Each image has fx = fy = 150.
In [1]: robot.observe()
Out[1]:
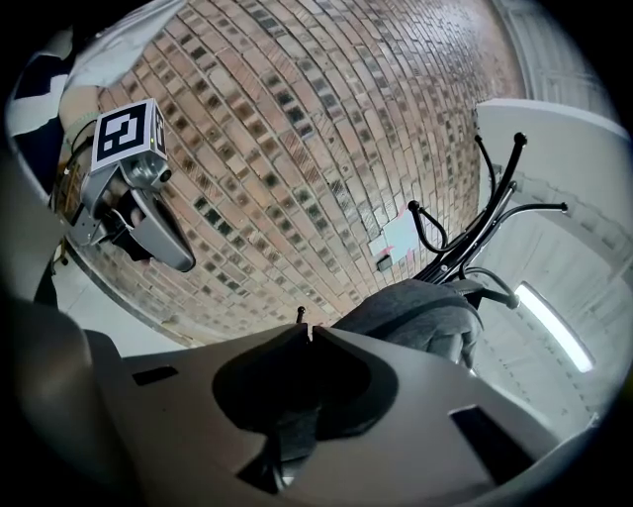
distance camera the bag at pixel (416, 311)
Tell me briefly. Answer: 10.2 cm from the camera.
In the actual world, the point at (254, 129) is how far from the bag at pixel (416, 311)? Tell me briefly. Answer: 55.6 cm
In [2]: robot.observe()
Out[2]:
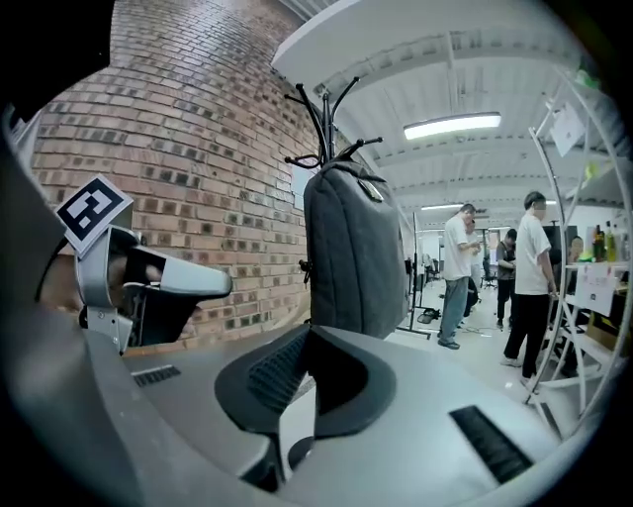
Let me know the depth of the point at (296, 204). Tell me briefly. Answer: 89.1 cm from the camera.
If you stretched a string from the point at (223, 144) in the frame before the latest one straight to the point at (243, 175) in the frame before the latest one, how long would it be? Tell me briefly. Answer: Roughly 11.8 cm.
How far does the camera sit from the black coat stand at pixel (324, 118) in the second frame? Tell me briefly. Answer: It's 43.2 cm away.
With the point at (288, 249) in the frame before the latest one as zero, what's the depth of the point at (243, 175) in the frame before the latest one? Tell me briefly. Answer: Something like -18.1 cm.
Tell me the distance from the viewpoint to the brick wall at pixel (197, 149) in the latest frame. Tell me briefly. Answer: Approximately 46.0 cm.
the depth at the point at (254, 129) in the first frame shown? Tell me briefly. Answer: I'd estimate 35.9 cm.
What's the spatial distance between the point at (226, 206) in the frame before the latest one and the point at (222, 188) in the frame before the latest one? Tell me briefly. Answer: ~6.2 cm
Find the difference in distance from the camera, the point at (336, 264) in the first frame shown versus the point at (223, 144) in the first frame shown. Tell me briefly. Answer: Looks like 35.4 cm.
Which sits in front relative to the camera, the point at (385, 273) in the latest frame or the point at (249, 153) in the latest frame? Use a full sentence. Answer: The point at (385, 273) in the latest frame is in front.
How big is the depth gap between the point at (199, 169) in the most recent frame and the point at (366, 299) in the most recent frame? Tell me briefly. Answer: Approximately 24.4 cm.
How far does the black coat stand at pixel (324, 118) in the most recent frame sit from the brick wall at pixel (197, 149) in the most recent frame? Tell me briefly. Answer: Best guess: 53.6 cm.
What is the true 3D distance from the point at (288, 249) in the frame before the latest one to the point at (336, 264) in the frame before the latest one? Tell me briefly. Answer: roughly 25.0 cm
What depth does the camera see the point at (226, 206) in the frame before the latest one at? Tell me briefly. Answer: Looks like 45.6 cm.
